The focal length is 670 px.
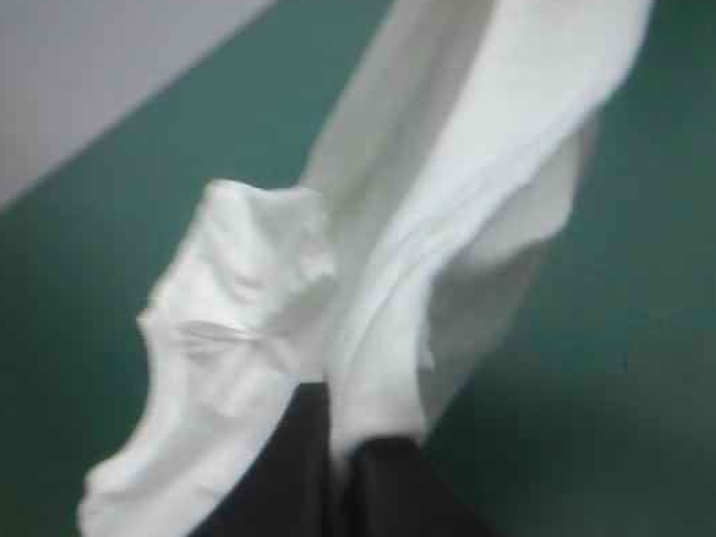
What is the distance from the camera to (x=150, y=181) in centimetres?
65.3

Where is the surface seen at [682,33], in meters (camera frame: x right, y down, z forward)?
(0.264, -0.192, 0.559)

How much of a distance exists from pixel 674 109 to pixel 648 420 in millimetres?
244

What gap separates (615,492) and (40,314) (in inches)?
19.13

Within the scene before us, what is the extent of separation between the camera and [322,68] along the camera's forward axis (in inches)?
26.99

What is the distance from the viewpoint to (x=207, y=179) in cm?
64.2

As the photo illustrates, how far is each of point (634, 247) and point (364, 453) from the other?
0.448 meters

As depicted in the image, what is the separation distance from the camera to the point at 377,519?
7.7cm

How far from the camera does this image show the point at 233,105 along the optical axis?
2.241ft

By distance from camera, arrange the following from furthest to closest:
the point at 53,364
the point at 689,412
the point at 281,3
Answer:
the point at 281,3 → the point at 53,364 → the point at 689,412

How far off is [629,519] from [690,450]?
0.190 ft

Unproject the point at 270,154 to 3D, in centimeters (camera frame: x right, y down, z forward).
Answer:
(-8.4, -11.0, 64.3)

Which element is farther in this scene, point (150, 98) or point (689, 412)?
point (150, 98)

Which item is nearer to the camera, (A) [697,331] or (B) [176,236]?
(A) [697,331]

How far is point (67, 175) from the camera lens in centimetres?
67.8

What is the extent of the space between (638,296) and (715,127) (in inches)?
5.88

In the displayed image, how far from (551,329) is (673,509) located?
0.441ft

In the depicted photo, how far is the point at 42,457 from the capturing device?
0.534 m

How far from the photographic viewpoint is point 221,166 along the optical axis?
64.6cm

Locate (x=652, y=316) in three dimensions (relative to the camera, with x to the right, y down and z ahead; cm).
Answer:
(20.0, 3.3, 47.0)

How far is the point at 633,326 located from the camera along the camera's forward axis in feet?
1.545

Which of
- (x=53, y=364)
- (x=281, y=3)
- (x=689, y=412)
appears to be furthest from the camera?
(x=281, y=3)
